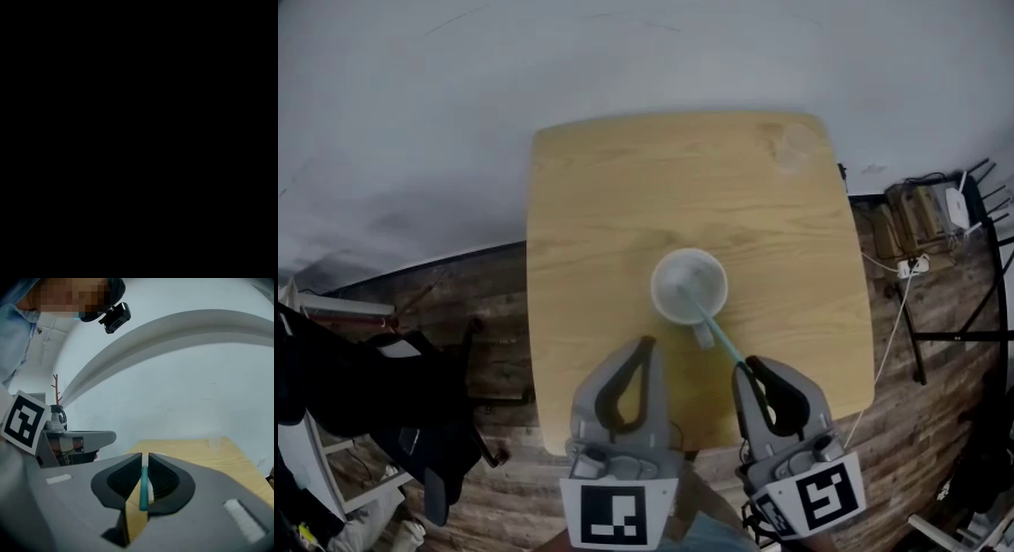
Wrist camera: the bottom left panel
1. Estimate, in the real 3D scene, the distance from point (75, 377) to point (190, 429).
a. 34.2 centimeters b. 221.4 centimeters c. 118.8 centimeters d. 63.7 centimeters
c. 118.8 centimeters
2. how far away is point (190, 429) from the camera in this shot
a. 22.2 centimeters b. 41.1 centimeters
b. 41.1 centimeters
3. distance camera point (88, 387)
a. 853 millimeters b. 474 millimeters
a. 853 millimeters
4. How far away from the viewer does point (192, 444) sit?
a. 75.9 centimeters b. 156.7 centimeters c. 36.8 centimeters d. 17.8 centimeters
c. 36.8 centimeters
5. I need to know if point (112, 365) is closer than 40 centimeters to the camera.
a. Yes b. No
b. No
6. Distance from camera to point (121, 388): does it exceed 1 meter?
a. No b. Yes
a. No
